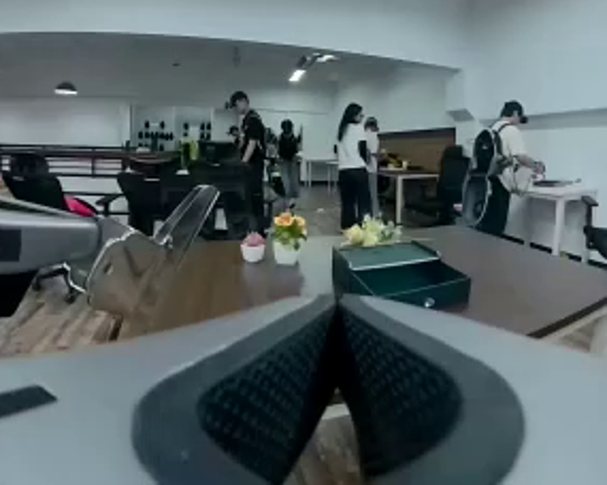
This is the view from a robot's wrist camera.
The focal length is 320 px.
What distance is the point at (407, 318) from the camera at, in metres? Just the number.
0.10
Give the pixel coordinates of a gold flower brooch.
Gold flower brooch not visible
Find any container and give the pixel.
(401, 279)
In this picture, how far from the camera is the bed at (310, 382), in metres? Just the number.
Not in this picture
